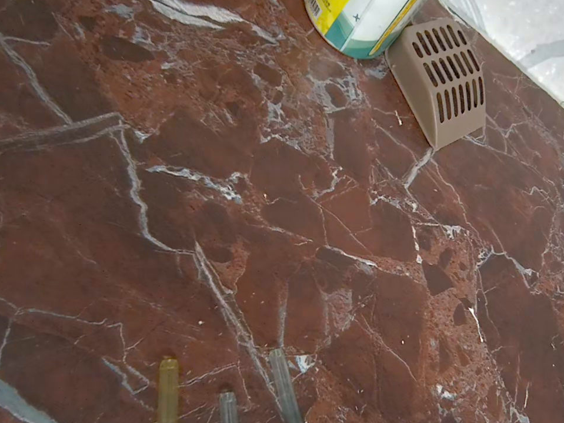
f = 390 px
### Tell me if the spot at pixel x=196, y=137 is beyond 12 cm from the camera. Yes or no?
yes

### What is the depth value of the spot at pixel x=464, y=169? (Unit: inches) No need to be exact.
The camera is 13 in from the spot at pixel x=464, y=169.

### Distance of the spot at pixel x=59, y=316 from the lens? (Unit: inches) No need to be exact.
The spot at pixel x=59, y=316 sits about 8 in away.

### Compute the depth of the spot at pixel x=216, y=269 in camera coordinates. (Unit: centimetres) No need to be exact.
Its depth is about 23 cm.

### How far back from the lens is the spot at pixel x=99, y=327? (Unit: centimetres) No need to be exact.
Estimated at 20 cm.

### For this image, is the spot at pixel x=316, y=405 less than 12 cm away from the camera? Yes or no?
no

